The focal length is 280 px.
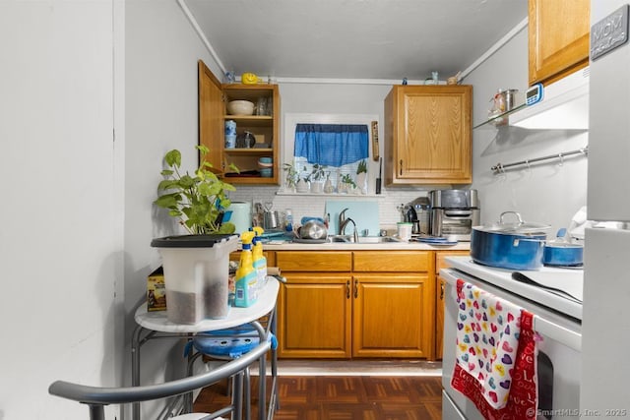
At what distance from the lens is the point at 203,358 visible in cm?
191

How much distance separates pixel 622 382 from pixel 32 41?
5.01ft

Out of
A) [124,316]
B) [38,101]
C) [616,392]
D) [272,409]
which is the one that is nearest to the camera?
[616,392]

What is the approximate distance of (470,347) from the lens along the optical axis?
3.25 ft

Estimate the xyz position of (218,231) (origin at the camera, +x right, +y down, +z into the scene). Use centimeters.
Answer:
(-49, 11, 144)

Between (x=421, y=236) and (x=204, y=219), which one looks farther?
(x=421, y=236)

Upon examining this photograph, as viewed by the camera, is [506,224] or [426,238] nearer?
[506,224]

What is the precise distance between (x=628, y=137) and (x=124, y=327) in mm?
1611

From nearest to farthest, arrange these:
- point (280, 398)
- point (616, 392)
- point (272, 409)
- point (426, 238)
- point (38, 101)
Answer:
point (616, 392) < point (38, 101) < point (272, 409) < point (280, 398) < point (426, 238)

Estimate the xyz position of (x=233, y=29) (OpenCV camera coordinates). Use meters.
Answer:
(-0.58, -1.29, 2.03)

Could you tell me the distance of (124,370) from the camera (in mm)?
1182

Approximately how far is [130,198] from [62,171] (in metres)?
0.36

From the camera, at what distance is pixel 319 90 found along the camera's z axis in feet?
9.16

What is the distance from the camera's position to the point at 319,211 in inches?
110

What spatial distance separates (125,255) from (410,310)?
1.87 m

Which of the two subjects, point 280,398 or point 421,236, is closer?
point 280,398

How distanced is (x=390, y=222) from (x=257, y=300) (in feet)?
6.15

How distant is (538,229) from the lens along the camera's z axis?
1070 millimetres

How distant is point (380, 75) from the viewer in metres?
2.69

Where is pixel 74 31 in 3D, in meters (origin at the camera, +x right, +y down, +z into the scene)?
(-0.79, -0.58, 0.93)

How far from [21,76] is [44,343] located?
0.75m

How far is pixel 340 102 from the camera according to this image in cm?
281

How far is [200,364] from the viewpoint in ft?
6.57
